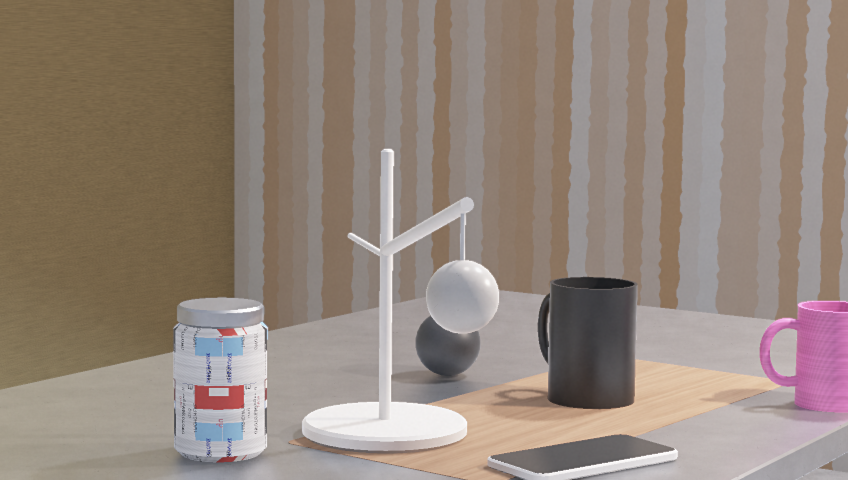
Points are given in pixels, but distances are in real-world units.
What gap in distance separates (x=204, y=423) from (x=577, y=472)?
303 millimetres

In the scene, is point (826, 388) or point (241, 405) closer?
point (241, 405)

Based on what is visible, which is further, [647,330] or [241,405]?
[647,330]

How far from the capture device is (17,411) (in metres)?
1.626

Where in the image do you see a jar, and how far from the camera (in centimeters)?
(220, 379), 143.4 centimeters

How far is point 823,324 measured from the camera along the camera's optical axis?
1658 mm

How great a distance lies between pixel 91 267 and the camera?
5336mm

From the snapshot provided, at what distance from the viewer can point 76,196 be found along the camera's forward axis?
5.258m

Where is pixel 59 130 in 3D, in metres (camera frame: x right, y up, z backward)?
(-1.061, 0.319, -5.176)

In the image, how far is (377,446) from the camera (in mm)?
1478

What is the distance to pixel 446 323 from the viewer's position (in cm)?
136.1

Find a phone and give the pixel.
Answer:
(582, 458)

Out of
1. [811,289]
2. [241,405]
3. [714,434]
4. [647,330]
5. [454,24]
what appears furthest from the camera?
[454,24]

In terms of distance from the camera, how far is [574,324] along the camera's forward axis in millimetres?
1657

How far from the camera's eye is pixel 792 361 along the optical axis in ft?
6.274

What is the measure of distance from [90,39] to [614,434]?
394.9cm

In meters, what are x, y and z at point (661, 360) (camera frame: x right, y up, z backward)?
(0.255, -0.129, -1.909)

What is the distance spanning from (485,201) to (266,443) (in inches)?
155.08

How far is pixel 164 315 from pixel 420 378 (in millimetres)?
3931
